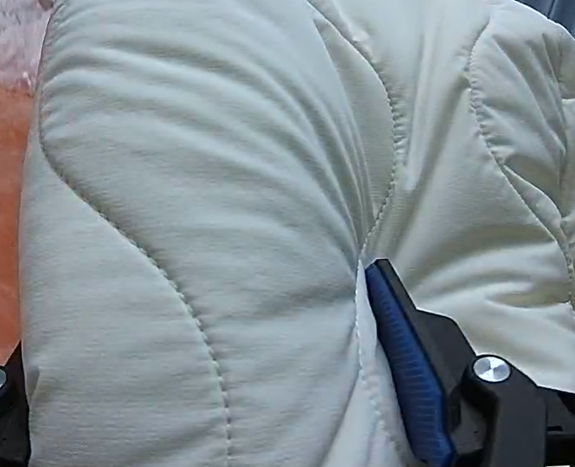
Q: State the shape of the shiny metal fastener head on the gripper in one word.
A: Round
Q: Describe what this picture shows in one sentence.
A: A close-up of thick, pale quilted fabric with curved stitching fills most of the view, with part of a gripper pressed against it at the lower right.
Q: How far does the camera sit from point (x=100, y=173)?
A: 8.3 centimetres
Q: Who is nearer to the camera, point (x=439, y=82) or point (x=448, y=365)?
A: Point (x=448, y=365)
Q: Depth reading at the thick cream quilted coat at (x=204, y=146)?
A: 9.0 centimetres
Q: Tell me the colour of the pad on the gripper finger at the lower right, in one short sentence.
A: The pad is dark blue.
Q: What's the z-distance of point (x=307, y=164) from the camera?
A: 10.0 centimetres
